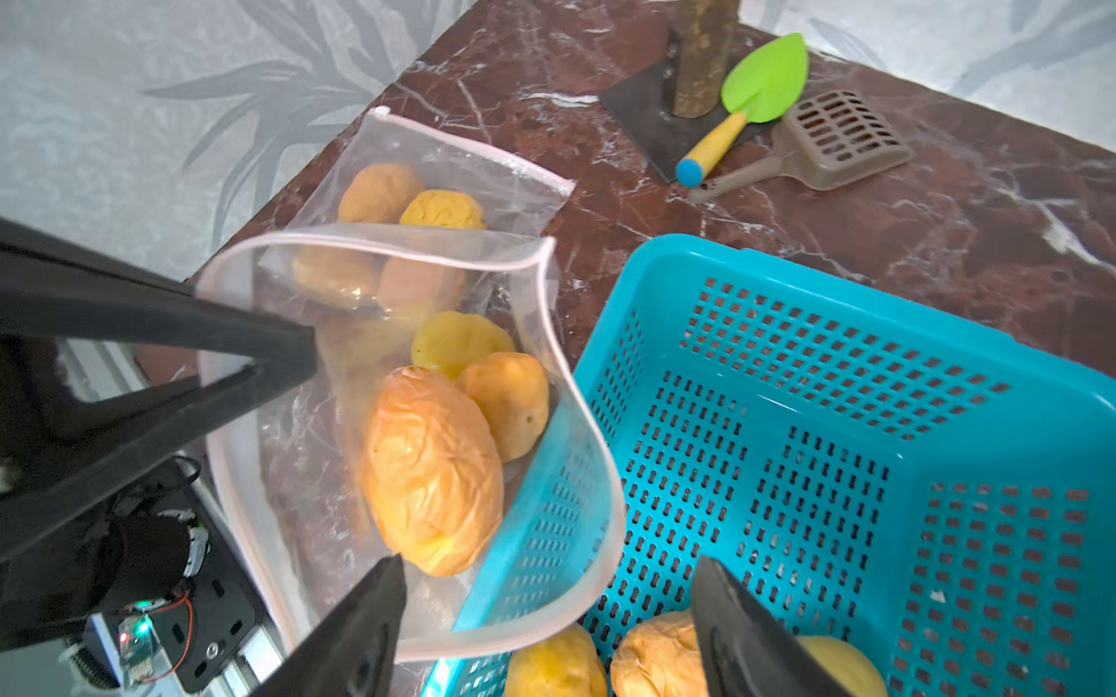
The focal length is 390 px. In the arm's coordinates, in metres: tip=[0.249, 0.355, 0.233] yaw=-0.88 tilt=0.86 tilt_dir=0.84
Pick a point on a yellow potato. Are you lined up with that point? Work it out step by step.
Yellow potato: pixel (505, 383)
Going straight down, the gripper lands at: (595, 540)
Error right in the picture ≈ -0.038 m
Error up in the picture ≈ 0.075 m
Picture right, in the arm's axes = (cos(yaw), sin(yaw)) = (cos(-0.88), sin(-0.88)) = (0.637, -0.771)
Picture up, in the arm's axes = (-sin(yaw), cos(yaw)) = (0.771, 0.637)
Move = error right × picture right + error up × picture up = -0.038 × (0.637, -0.771) + 0.075 × (0.771, 0.637) = (0.034, 0.077) m
New position = tip + move = (0.249, 0.355) + (0.034, 0.077) = (0.283, 0.432) m
Length of the move = √(0.034² + 0.077²) = 0.084 m
Lined up (within 0.02 m)? 0.084 ≥ 0.02, so no
